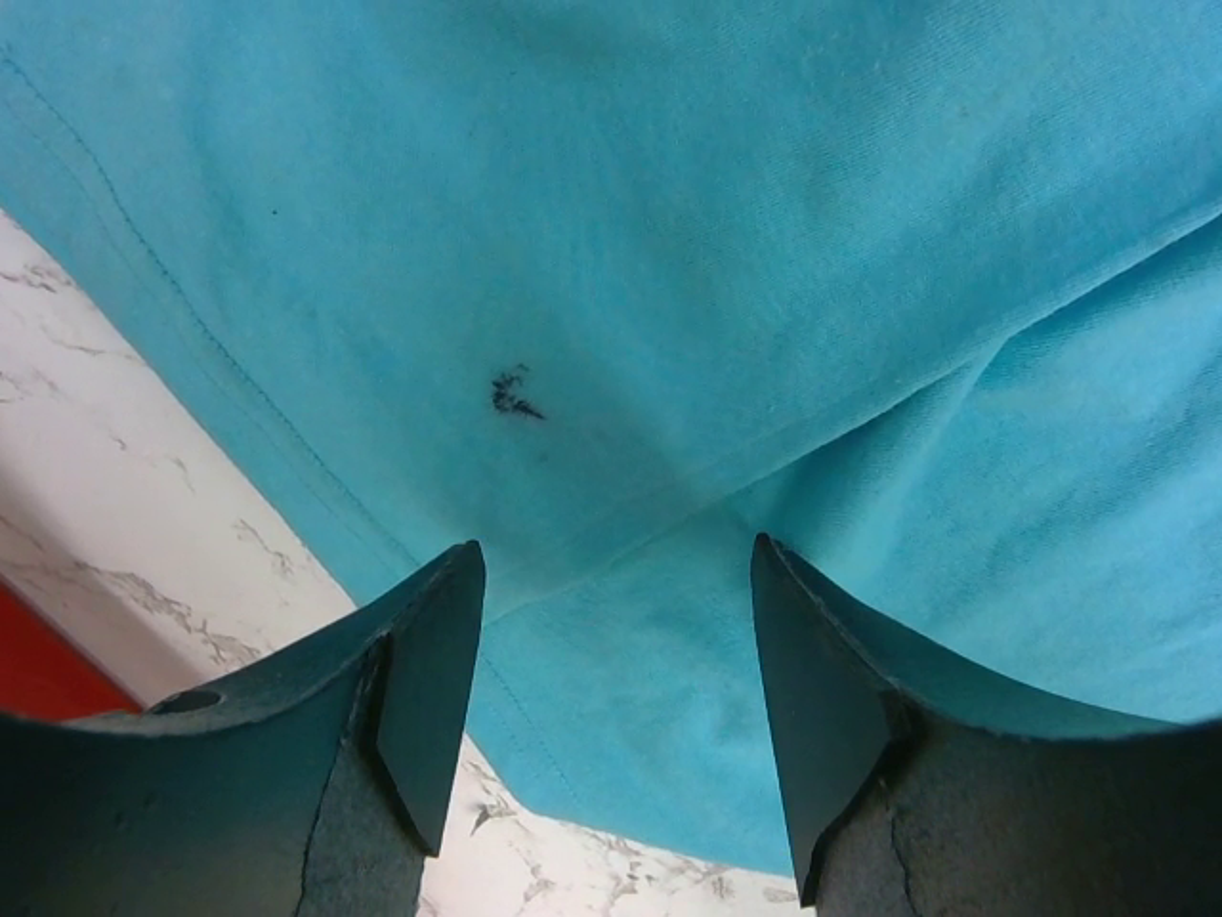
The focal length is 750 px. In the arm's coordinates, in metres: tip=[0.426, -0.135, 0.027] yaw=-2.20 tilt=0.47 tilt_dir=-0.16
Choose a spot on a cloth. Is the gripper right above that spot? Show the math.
Cloth: at (604, 291)
Spot straight below the gripper: (626, 525)
Error right in the picture ~ -0.004 m
Error up in the picture ~ 0.050 m
Picture right, in the arm's axes = (cos(yaw), sin(yaw)) = (cos(-2.20), sin(-2.20)) = (-0.589, -0.808)
Picture up, in the arm's axes = (-sin(yaw), cos(yaw)) = (0.808, -0.589)
Move = error right * picture right + error up * picture up = -0.004 * (-0.589, -0.808) + 0.050 * (0.808, -0.589) = (0.043, -0.026) m
Goal = tip + move = (0.426, -0.135) + (0.043, -0.026) = (0.469, -0.161) m
Distance to move = sqrt(0.043**2 + (-0.026)**2) = 0.050 m
Lined up (within 0.02 m)? 0.050 >= 0.02, so no
